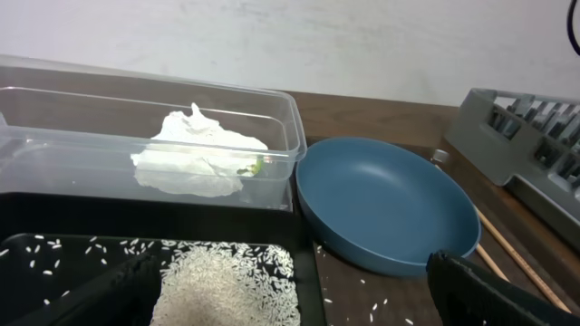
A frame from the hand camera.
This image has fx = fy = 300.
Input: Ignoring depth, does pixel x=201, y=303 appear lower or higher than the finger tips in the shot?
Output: In the shot, pixel x=201, y=303 appears lower than the finger tips.
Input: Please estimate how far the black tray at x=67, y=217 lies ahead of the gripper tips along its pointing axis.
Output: The black tray at x=67, y=217 lies ahead of the gripper tips, along the gripper axis, by 5.2 inches.
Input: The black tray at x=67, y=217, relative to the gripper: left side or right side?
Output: In this image, the black tray at x=67, y=217 sits on the gripper's left.
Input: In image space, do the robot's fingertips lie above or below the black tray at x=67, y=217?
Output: The robot's fingertips appear below the black tray at x=67, y=217 in the photo.
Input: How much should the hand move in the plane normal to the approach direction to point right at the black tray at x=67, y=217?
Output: To line the gripper up with the black tray at x=67, y=217 in its own frame, it should move 7.6 inches to the left and 3.1 inches down.
